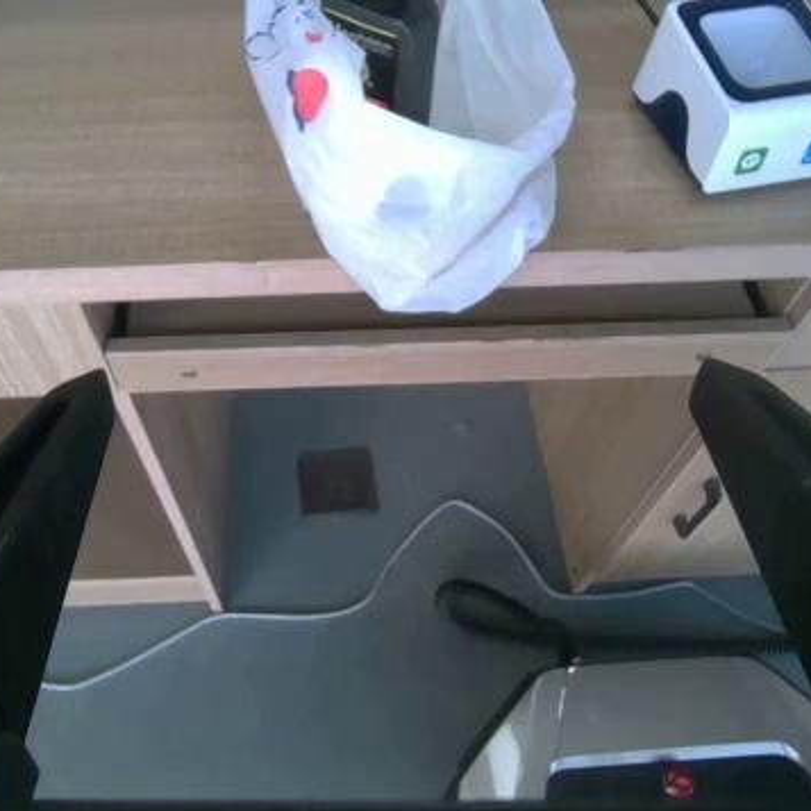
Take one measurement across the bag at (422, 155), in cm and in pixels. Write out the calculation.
Actual size ≈ 14.9 cm
Edges: (285, 155), (553, 155)
Apparent size = 553 - 285 = 268 px
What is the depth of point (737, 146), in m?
0.45
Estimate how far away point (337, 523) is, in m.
1.14
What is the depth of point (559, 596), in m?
1.08
